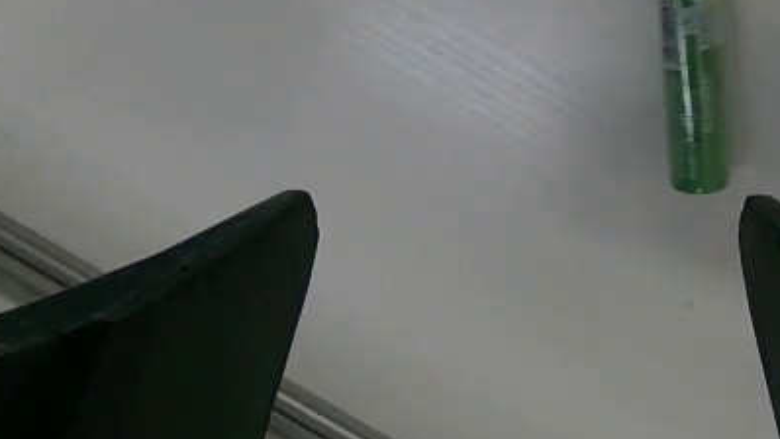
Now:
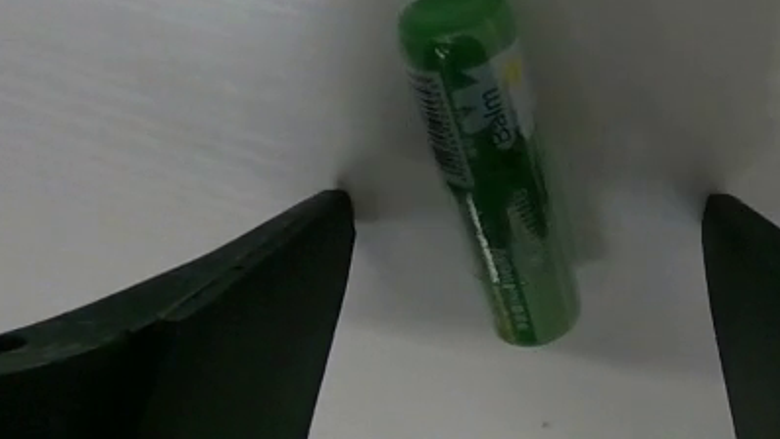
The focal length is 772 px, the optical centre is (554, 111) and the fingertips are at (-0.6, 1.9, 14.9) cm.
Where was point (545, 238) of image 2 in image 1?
[716, 115]
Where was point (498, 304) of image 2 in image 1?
[679, 155]
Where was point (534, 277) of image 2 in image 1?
[706, 139]
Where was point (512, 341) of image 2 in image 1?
[681, 189]
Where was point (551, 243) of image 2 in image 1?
[719, 121]
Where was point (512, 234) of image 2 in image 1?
[698, 104]
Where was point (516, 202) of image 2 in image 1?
[704, 86]
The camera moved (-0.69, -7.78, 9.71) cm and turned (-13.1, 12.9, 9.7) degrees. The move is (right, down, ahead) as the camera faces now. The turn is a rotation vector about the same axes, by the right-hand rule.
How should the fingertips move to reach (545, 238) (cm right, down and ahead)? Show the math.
Match in image 1: (716, 115)
Lens distortion: small
With the camera's turn undone = (716, 115) rotated by (13.1, -12.9, -9.7) degrees = (525, -76)
Disparity in y = -76 − 238 = -314 px
Pixels from centre = -76 − 111 = -187 px
Depth = (focal length × move down − pixels from centre × move ahead) / disparity = (772 × (-7.78) − (-187) × 9.71) / (-314) = (-6006.16 − (-1815.77)) / (-314) = -4190.39 / (-314) = 13.3 cm
Right of the camera = (x − centre x) × depth / focal length = (545 − 554) × 13.3 / 772 = -0.2 cm
Down from the camera = (y − centre y) × depth / focal length = (238 − 111) × 13.3 / 772 = 2.2 cm
Offset = (right, down, depth) − fingertips = (-0.2, 2.2, 13.3) − (-0.6, 1.9, 14.9) = (0.4, 0.3, -1.6) cm
Between the fingers? maybe
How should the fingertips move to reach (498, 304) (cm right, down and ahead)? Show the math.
Match in image 1: (679, 155)
Lens distortion: small
With the camera's turn undone = (679, 155) rotated by (13.1, -12.9, -9.7) degrees = (495, -29)
Disparity in y = -29 − 304 = -333 px
Pixels from centre = -29 − 111 = -140 px
Depth = (focal length × move down − pixels from centre × move ahead) / disparity = (772 × (-7.78) − (-140) × 9.71) / (-333) = (-6006.16 − (-1359.4)) / (-333) = -4646.76 / (-333) = 14.0 cm
Right of the camera = (x − centre x) × depth / focal length = (498 − 554) × 14.0 / 772 = -1.0 cm
Down from the camera = (y − centre y) × depth / focal length = (304 − 111) × 14.0 / 772 = 3.5 cm
Offset = (right, down, depth) − fingertips = (-1.0, 3.5, 14.0) − (-0.6, 1.9, 14.9) = (-0.4, 1.6, -0.9) cm
Between the fingers? yes
